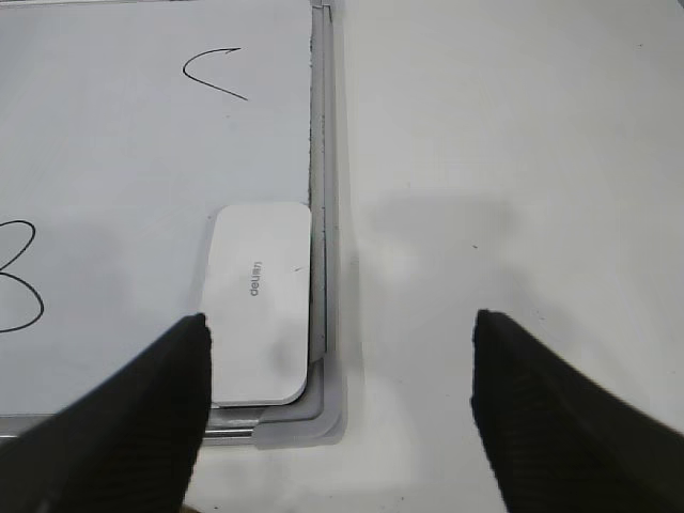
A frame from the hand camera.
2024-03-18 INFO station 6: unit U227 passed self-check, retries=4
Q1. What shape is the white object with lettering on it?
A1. Rectangle with rounded corners

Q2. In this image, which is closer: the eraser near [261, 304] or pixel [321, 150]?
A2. the eraser near [261, 304]

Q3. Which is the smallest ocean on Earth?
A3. The Arctic Ocean

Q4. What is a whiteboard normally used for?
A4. Writing and drawing with erasable markers

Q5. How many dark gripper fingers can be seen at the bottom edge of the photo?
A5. Two

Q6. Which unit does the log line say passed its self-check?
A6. U227

